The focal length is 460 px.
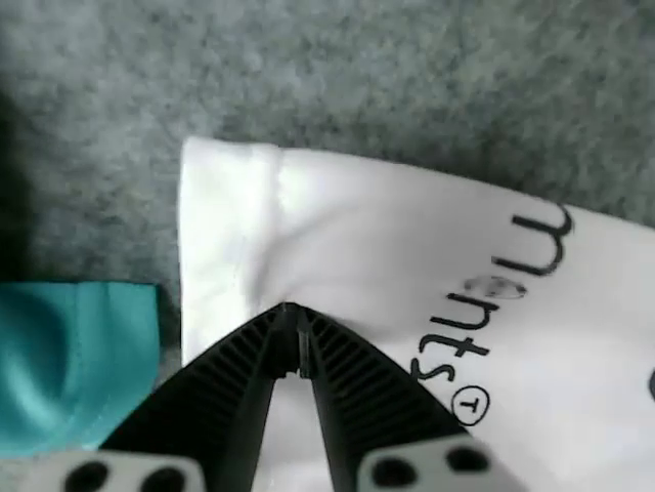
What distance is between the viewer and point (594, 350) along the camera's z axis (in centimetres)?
12.7

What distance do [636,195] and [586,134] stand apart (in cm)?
2.1

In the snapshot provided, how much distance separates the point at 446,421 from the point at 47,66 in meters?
0.100

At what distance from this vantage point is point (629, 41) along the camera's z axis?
88 millimetres

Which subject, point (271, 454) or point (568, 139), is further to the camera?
point (271, 454)

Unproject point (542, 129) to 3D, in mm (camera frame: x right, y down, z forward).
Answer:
(48, -23, 98)

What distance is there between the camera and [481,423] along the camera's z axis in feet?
0.434

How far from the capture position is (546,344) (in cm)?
12.9

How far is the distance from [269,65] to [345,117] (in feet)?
0.059

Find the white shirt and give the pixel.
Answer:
(389, 267)

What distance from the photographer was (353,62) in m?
0.088

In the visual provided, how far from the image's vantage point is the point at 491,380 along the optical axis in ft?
0.432

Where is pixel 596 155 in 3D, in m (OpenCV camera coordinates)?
(0.060, -0.018, 0.100)

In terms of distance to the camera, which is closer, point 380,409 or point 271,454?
point 380,409

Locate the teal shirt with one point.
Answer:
[72, 359]

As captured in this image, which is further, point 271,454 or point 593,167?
point 271,454

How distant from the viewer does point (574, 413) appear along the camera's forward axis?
0.131 m

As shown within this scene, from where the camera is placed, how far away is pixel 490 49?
0.289 ft

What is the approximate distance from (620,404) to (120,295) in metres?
0.138
